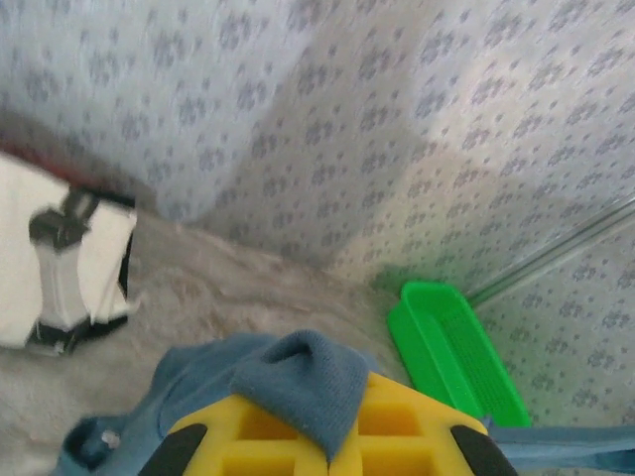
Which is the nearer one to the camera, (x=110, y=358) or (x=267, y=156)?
(x=110, y=358)

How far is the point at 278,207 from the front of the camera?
71.4 cm

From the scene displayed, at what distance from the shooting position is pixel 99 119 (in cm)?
54.0

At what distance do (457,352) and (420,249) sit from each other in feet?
1.062

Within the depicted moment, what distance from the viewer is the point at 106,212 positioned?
525mm

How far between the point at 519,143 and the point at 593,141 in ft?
0.469

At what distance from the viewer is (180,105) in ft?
1.771

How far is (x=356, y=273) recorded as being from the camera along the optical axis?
0.906 meters

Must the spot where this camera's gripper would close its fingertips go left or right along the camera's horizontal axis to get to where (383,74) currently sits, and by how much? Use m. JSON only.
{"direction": "right", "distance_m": 0.084}

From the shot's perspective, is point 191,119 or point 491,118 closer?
point 191,119

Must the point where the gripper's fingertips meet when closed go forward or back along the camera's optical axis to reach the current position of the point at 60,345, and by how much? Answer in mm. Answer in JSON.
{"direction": "forward", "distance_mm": 352}

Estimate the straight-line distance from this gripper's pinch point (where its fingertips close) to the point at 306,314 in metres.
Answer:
0.691

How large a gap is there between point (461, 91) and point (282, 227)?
0.391m

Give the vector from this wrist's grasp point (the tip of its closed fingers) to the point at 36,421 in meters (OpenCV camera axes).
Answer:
(-0.319, 0.169, 0.335)

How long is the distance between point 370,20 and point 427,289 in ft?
2.046

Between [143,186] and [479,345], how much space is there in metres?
0.832

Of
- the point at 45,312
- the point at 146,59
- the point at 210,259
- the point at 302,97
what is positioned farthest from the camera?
the point at 210,259

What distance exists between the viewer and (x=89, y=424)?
43.9 centimetres

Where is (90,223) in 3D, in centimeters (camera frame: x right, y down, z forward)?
(-30.3, -2.0, 50.5)

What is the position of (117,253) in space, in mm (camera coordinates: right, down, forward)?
(-276, 20, 521)

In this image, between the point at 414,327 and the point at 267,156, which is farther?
the point at 414,327

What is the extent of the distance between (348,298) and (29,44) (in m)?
0.693

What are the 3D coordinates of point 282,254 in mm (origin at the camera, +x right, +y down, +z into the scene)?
(-84, 33, 818)

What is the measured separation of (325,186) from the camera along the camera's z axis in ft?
2.259

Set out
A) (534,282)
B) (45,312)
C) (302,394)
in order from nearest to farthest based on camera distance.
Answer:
(302,394) → (45,312) → (534,282)

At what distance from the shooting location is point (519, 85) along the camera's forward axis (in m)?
0.579

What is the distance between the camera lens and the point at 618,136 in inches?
26.76
